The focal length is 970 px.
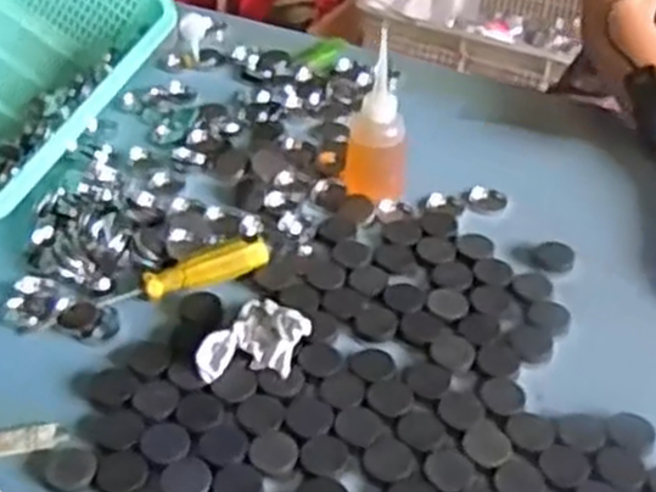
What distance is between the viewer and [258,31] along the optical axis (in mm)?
1129

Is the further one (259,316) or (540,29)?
(540,29)

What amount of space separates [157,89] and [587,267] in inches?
19.04

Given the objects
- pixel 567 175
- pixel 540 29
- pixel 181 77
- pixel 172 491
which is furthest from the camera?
pixel 540 29

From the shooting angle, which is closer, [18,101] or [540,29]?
[18,101]

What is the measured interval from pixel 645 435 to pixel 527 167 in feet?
1.095

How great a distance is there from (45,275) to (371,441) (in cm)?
31.1

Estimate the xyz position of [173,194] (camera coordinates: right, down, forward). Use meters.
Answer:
(-0.142, -0.048, 0.892)

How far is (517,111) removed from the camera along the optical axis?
3.335 ft

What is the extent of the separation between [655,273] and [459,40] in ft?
3.145

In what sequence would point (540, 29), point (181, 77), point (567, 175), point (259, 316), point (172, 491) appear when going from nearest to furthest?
point (172, 491) → point (259, 316) → point (567, 175) → point (181, 77) → point (540, 29)

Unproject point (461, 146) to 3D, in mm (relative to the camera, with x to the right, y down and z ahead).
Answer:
(130, -97, 947)

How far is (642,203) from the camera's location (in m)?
0.897

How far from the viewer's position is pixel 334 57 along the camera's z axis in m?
1.075

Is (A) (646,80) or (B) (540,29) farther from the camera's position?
(B) (540,29)

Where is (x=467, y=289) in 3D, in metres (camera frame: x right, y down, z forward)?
(0.114, 0.035, 0.793)

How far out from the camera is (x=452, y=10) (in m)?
2.191

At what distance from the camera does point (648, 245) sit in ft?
2.779

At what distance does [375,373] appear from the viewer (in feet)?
2.369

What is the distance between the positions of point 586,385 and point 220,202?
361mm

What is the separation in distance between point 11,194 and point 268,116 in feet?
0.980

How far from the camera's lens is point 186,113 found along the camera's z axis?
100.9cm

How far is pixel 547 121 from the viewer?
100.2cm
